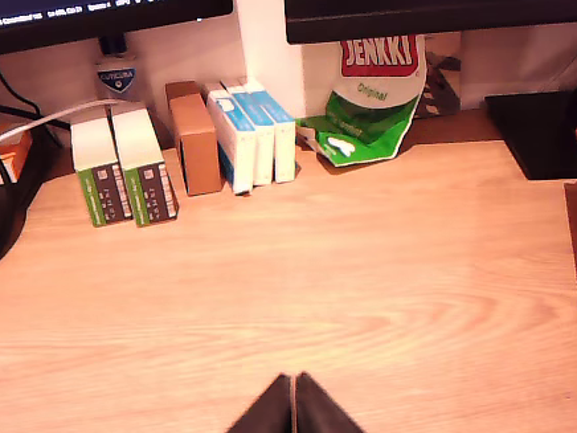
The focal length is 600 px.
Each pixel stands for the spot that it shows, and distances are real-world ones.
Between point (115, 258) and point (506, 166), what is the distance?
1.040 feet

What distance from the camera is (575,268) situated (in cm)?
36.7

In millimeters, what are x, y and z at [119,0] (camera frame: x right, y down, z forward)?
(-132, -169, 485)

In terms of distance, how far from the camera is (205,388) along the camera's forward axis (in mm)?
298

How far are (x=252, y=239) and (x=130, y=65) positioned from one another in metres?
0.253

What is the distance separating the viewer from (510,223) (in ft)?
1.377

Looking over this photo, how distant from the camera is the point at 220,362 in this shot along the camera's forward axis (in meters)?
0.315

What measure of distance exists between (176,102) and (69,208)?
0.452 ft

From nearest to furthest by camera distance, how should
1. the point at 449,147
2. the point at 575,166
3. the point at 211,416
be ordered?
the point at 211,416, the point at 575,166, the point at 449,147

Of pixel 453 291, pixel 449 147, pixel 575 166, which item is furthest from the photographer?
pixel 449 147

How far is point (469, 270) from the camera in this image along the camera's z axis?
1.222 feet

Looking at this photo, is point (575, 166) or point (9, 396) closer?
point (9, 396)

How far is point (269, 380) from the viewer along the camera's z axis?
29.9 centimetres

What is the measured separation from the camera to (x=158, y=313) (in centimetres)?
35.8

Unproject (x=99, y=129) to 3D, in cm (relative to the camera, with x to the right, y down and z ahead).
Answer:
(-16.0, -7.4, 51.5)

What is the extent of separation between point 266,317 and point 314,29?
23.7cm

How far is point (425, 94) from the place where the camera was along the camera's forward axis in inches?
23.75

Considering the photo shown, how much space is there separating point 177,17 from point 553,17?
0.953ft

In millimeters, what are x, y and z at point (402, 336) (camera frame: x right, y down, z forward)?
(62, 66, 322)

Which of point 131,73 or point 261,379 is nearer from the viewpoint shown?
point 261,379

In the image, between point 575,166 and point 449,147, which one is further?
point 449,147

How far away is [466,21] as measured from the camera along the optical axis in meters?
0.460

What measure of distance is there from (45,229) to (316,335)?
251 mm
